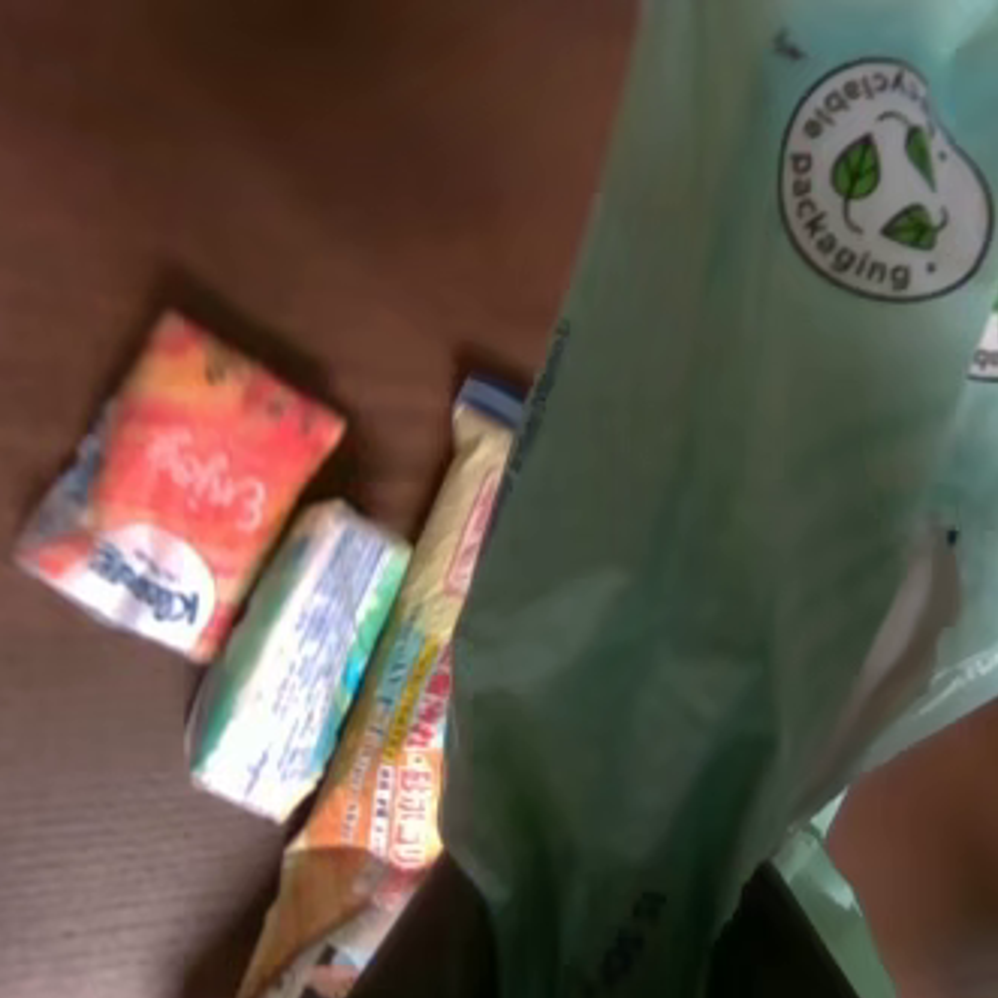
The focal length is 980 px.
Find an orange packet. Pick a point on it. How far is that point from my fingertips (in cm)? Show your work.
Where the fingertips would meet: pixel (566, 890), depth: about 9.5 cm
Orange packet: pixel (203, 450), depth: about 24.4 cm
Ahead = object depth - fingertip depth = 24.4 - 9.5 = 14.9 cm
Right of the fingertips: about -9.2 cm
Down from the fingertips: about -5.7 cm
Distance = sqrt(ahead^2 + right^2 + down^2) = sqrt(14.9^2 + (-9.2)^2 + (-5.7)^2) = 18.4 cm
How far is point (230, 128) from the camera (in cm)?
27.3
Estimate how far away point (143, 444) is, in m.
0.239
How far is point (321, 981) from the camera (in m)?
0.240
